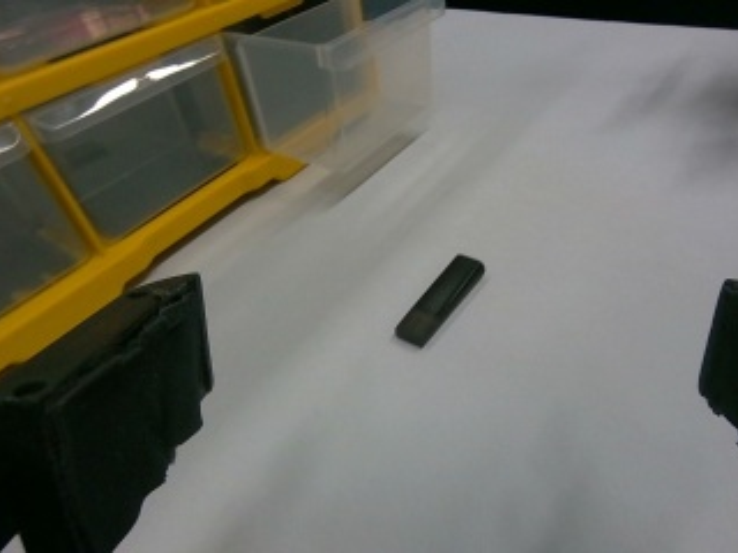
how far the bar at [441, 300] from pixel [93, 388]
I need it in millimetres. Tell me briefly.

Looks like 201 millimetres.

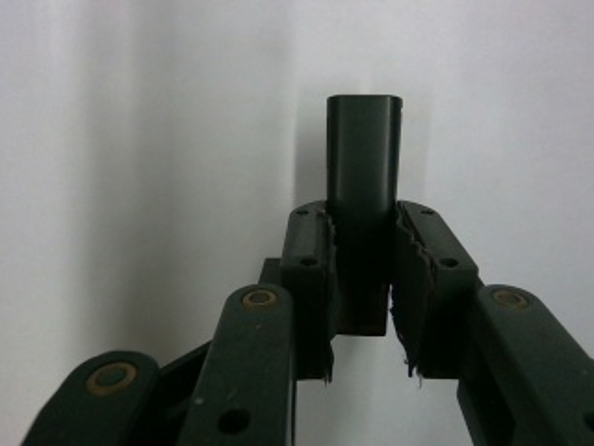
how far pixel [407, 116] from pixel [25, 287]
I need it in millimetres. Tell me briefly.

Looks like 141 millimetres.

